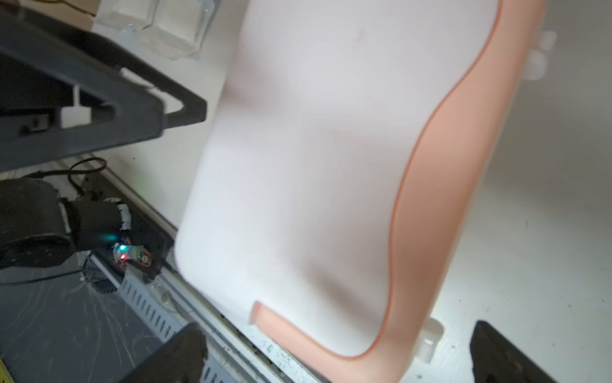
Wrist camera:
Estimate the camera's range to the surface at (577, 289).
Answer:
around 203 millimeters
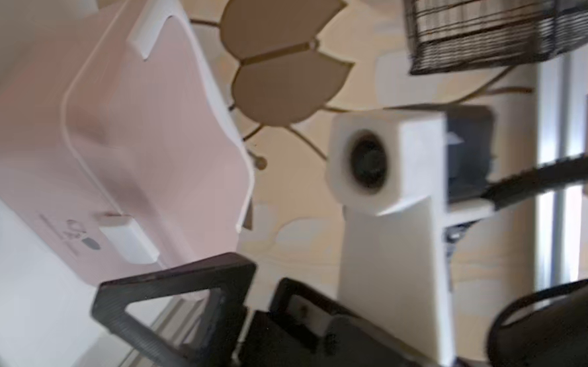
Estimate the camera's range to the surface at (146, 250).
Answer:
around 315 millimeters
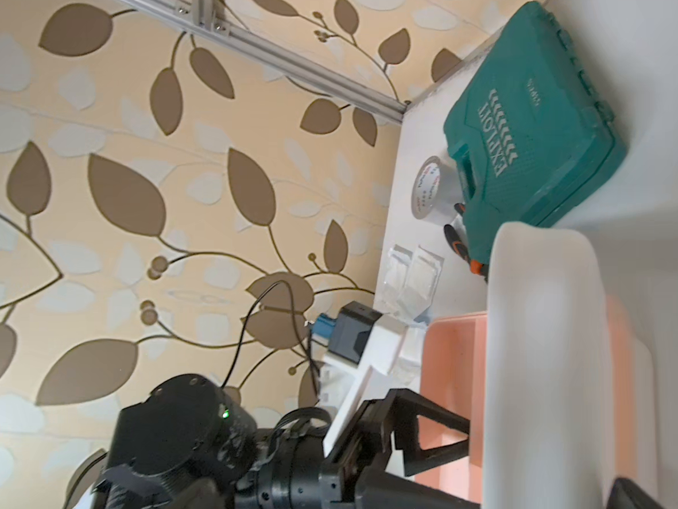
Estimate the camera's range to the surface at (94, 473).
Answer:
around 757 millimeters
